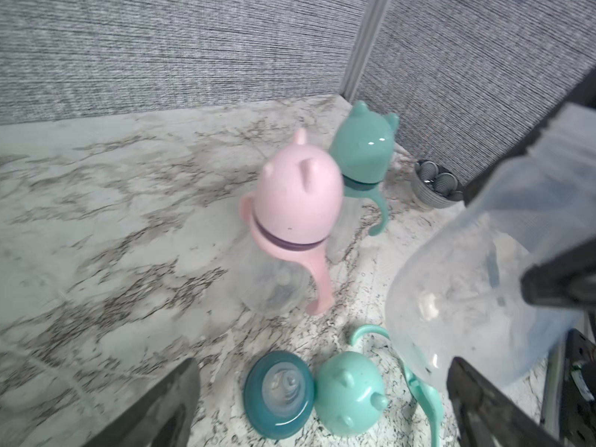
[request] Say the depth of the teal collar seen at (x=280, y=392).
[reply] 8.6 inches, roughly.
[request] Say the depth of point (x=460, y=138).
[reply] 23.3 inches, roughly.
[request] Say the depth of the mint handle seen at (x=426, y=395).
[reply] 9.3 inches, roughly.
[request] Say the depth of point (x=276, y=238).
[reply] 7.3 inches, roughly.
